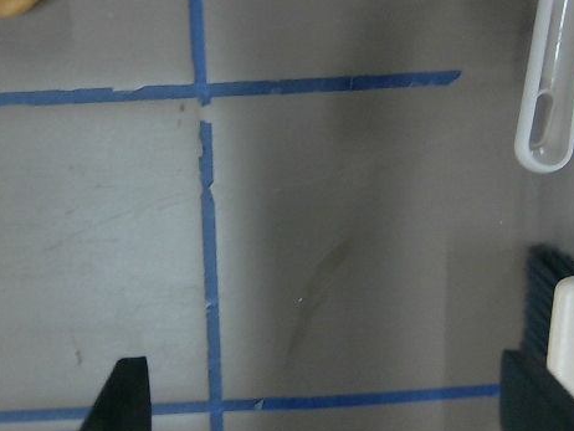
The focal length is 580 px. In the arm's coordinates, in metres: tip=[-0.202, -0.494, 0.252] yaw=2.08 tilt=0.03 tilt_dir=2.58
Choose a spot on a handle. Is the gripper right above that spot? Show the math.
Handle: pixel (555, 65)
Where the gripper would land: (288, 203)
Offset right in the image ≈ 0.158 m
Offset up in the image ≈ 0.093 m
Image right, in the arm's axes = (cos(yaw), sin(yaw)) = (cos(2.08), sin(2.08)) = (-0.487, 0.873)
Image up, in the arm's axes = (-sin(yaw), cos(yaw)) = (-0.873, -0.487)
Move = offset right × image right + offset up × image up = 0.158 × (-0.487, 0.873) + 0.093 × (-0.873, -0.487) = (-0.158, 0.093) m
Goal = tip + move = (-0.202, -0.494) + (-0.158, 0.093) = (-0.360, -0.401) m
Distance to move = √((-0.158)² + 0.093²) = 0.183 m
Lined up (within 0.02 m)? 0.183 ≥ 0.02, so no
